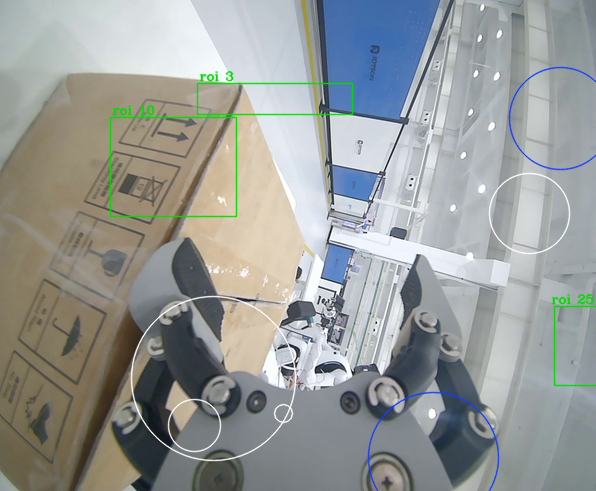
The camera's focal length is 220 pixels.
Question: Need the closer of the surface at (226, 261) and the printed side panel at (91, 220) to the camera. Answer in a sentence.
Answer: Pretty sure it's the printed side panel at (91, 220).

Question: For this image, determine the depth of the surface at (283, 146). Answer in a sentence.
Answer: I'd say 2239 millimetres.

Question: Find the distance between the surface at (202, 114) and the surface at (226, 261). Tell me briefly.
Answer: Somewhere around 86 millimetres.

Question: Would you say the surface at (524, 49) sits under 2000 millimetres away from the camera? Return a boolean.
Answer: False

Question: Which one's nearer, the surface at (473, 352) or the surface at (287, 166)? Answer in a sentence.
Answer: The surface at (287, 166) is nearer the lens.

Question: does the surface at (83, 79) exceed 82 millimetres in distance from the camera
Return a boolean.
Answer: True

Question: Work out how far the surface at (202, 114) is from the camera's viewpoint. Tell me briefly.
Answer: 117 millimetres.

